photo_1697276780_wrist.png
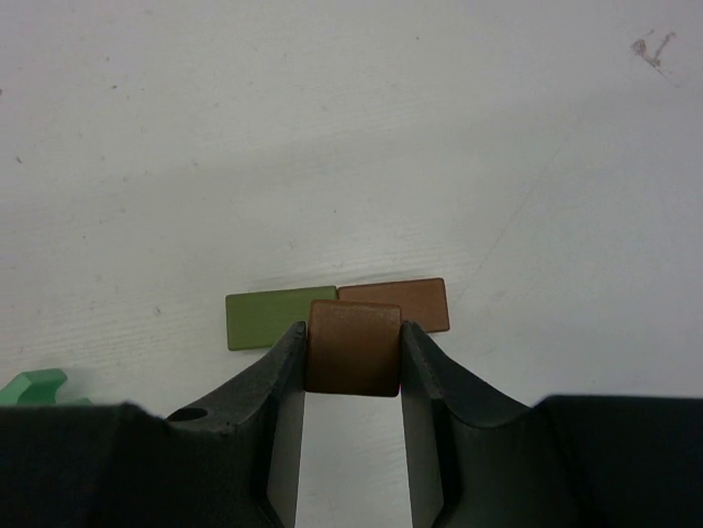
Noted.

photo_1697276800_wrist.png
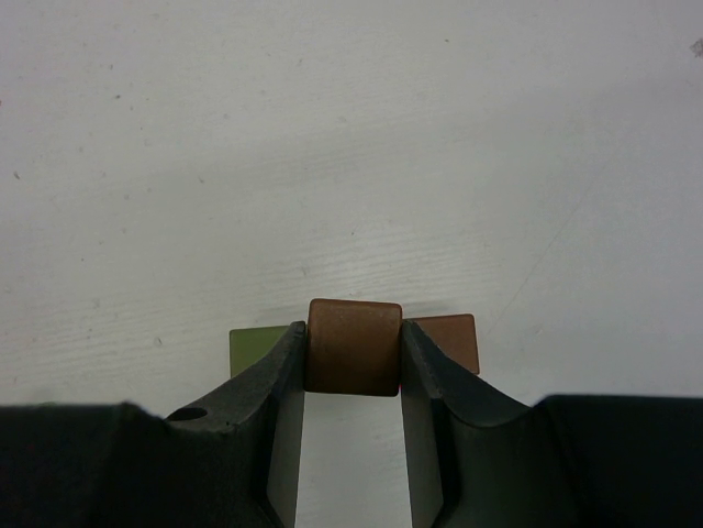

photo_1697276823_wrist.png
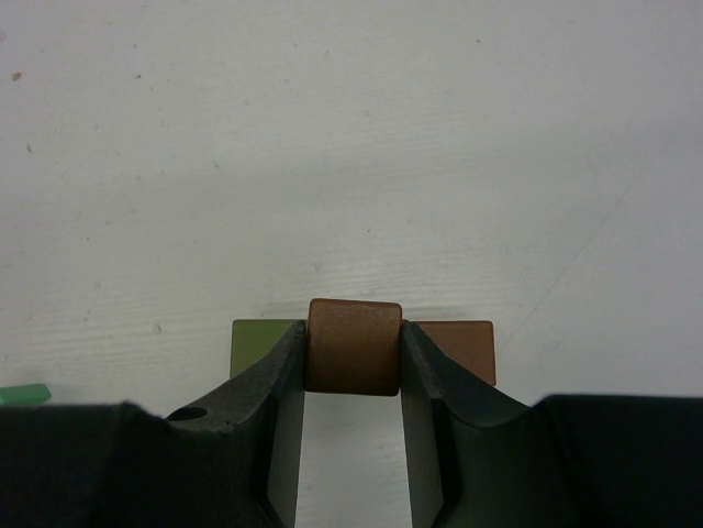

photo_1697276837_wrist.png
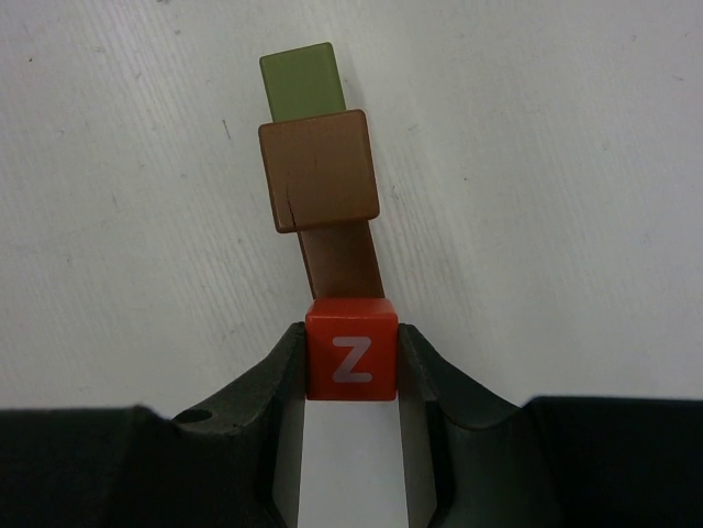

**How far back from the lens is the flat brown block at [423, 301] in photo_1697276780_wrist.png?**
23.3 centimetres

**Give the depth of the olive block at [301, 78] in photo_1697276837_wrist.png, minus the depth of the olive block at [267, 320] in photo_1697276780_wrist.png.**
-5.8 centimetres

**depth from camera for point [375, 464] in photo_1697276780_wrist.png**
24.6 centimetres

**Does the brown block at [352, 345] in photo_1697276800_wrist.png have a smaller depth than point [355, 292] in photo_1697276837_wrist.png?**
yes

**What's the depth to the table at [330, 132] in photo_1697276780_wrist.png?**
27.1 centimetres

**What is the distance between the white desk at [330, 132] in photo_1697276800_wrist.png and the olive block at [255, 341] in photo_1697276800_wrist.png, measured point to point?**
12.4 centimetres

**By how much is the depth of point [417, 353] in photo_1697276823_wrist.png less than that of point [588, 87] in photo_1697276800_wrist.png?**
14.1 centimetres

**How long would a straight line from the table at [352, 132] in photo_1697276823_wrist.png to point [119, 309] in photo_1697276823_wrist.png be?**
15.4 centimetres

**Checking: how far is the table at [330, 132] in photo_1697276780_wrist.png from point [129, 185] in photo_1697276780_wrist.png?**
12.6 centimetres

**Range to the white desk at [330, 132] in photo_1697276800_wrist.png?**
24.7 centimetres

